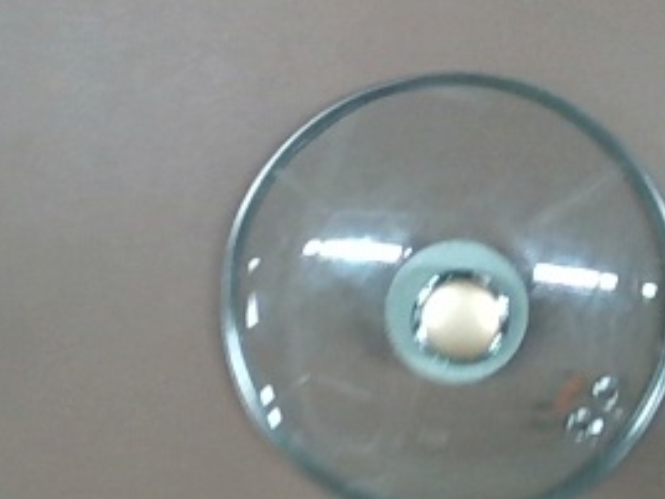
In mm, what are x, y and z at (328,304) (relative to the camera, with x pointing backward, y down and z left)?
(-513, 29, 2)

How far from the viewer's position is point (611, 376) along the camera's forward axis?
1.666ft

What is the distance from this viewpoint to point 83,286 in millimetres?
521

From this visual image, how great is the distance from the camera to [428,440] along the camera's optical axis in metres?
0.52

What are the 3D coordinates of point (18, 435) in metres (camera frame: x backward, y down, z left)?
(-0.530, 0.101, 0.171)

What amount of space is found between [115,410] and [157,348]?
41mm

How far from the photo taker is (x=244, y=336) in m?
0.52

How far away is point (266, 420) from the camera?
0.52 metres

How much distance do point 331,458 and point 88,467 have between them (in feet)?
0.44

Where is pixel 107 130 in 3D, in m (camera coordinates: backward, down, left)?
(-0.513, -0.064, 0.120)

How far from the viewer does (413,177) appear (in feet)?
1.66

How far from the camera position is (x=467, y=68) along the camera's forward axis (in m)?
0.50

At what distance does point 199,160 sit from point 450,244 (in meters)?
0.14

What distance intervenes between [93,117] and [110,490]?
202 millimetres

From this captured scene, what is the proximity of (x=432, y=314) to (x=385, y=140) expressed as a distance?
0.10m

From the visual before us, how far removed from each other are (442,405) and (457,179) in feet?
0.39

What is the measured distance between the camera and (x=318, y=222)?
1.673ft

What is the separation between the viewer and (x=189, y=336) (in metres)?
0.52
